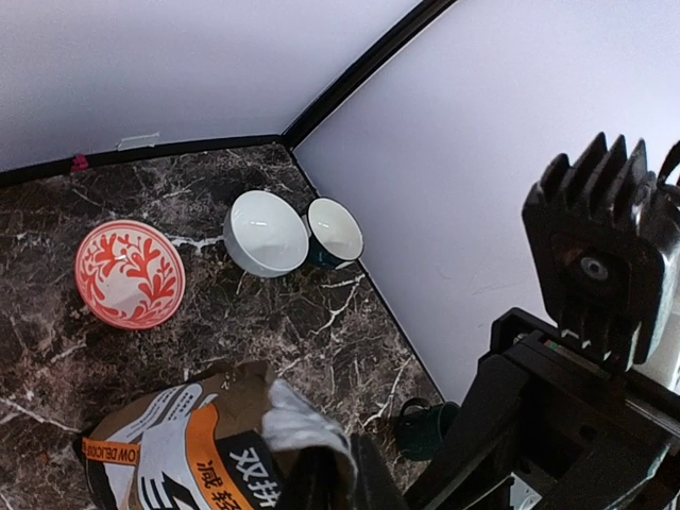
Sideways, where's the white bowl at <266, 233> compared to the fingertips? Left 9.3 centimetres.
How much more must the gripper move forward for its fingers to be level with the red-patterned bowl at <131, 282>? 24.5 centimetres.
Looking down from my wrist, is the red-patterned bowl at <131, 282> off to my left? Yes.
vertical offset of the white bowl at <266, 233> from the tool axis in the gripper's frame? Down 8.5 centimetres.
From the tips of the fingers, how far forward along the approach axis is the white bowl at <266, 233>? 40.2 centimetres.
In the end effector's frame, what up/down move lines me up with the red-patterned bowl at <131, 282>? Down 8.0 centimetres.
